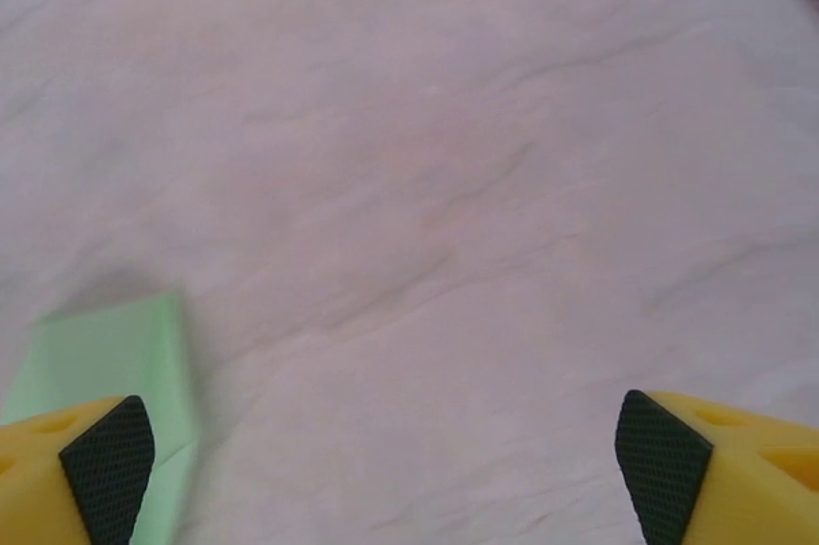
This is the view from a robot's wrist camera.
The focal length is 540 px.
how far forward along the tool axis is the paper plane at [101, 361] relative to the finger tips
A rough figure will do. I'd say 170 millimeters.
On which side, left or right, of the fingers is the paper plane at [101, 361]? Should be left.
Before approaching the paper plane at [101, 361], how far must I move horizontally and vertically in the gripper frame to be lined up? The gripper should go 159 millimeters left and 136 millimeters down.
